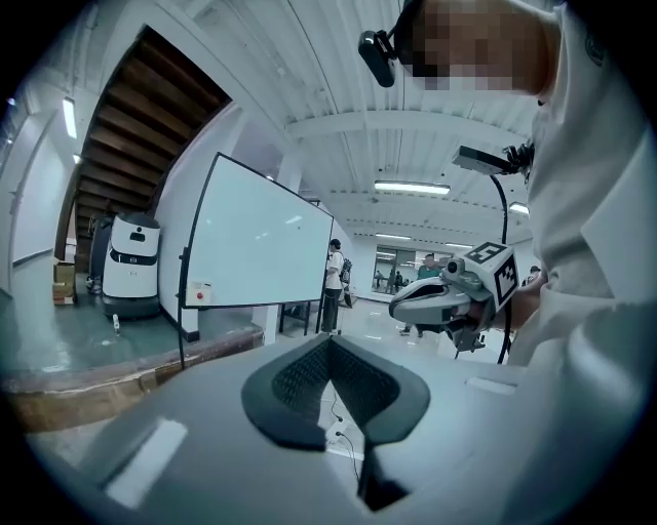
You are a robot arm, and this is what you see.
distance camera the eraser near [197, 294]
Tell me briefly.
It's about 0.62 m away.
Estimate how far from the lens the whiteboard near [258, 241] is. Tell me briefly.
Roughly 0.98 m.
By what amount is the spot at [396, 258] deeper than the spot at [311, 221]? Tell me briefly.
About 3.19 m further away.
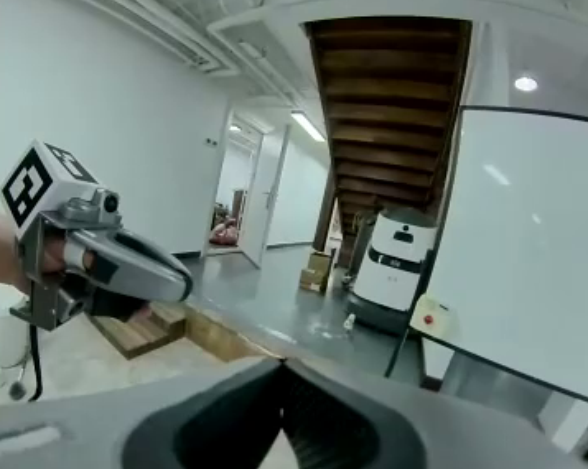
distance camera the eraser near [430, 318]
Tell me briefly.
It's about 0.76 m away.
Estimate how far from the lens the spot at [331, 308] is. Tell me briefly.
Roughly 2.39 m.
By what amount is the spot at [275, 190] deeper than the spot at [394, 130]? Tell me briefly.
About 0.80 m further away.
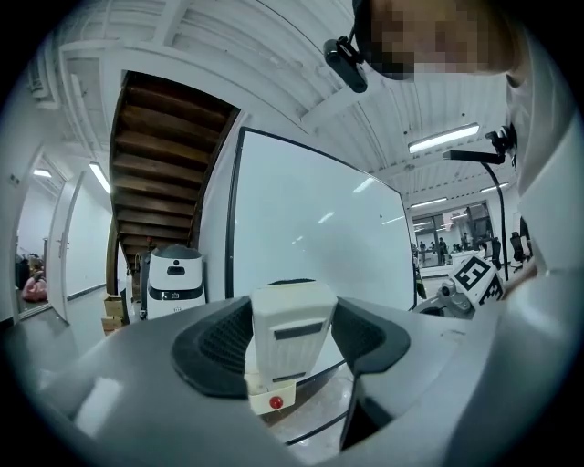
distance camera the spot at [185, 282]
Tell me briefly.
It's about 1.04 m away.
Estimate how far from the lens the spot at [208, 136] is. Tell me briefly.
Roughly 1.22 m.
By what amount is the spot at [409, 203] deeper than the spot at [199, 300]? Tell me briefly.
About 2.15 m further away.
